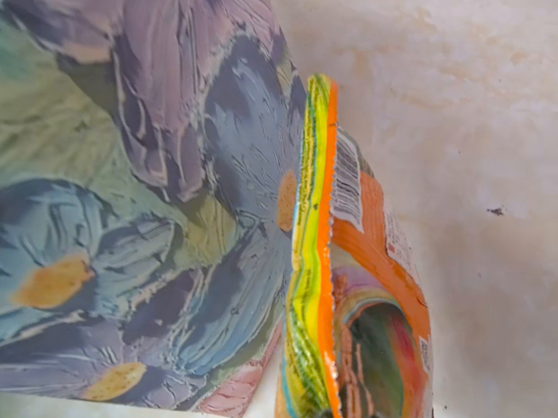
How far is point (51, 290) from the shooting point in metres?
0.12

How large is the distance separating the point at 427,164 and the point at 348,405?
296mm

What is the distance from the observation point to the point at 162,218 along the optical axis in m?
0.14

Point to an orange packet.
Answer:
(352, 275)

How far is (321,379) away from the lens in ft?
0.27

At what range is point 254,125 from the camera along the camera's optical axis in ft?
0.59

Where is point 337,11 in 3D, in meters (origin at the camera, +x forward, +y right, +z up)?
(0.491, 0.084, 0.253)

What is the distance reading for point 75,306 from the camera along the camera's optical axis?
5.25 inches

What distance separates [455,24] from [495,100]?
0.412 feet

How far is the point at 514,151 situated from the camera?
304mm

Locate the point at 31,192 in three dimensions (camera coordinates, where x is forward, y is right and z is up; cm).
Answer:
(10.8, -6.4, 0.4)

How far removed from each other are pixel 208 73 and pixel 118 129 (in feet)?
0.14

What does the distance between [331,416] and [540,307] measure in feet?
0.80

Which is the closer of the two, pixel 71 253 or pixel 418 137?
pixel 71 253

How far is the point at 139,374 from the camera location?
179mm

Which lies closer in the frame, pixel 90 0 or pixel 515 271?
pixel 90 0

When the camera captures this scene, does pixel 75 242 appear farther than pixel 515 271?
No

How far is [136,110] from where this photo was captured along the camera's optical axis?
0.398ft
